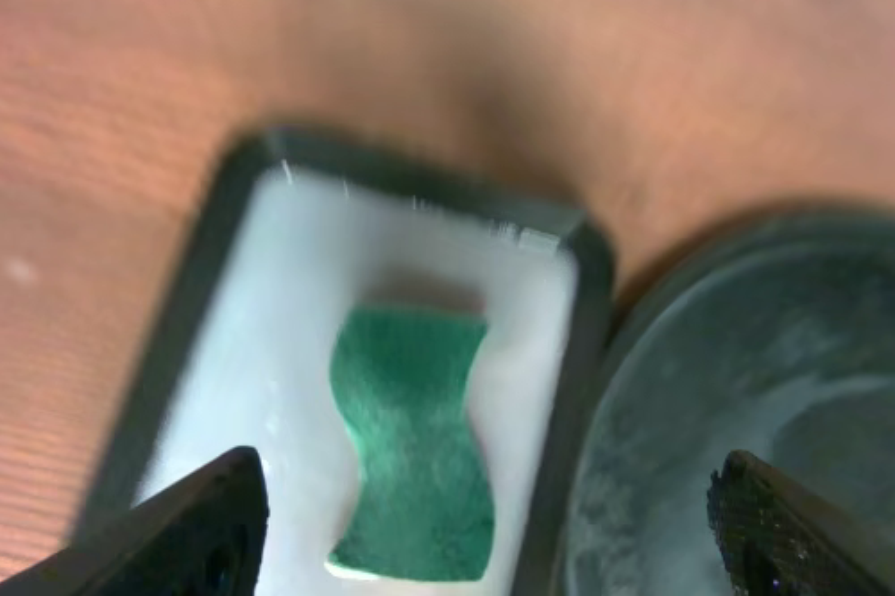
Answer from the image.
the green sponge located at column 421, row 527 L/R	Left
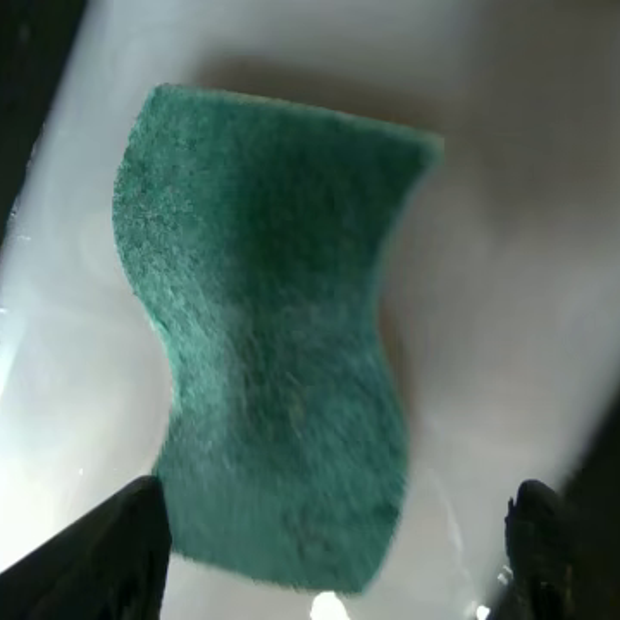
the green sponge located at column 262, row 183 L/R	Left
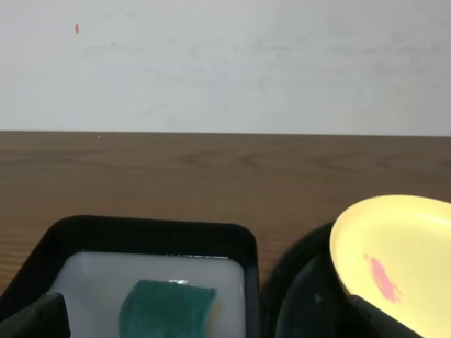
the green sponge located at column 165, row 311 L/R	Left
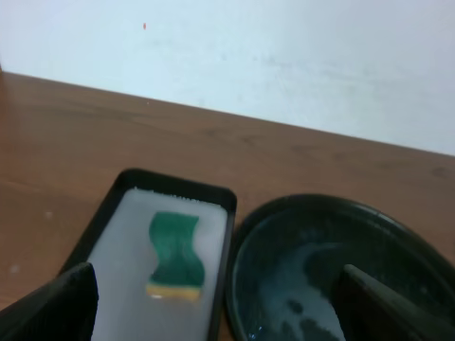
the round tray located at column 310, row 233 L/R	Right
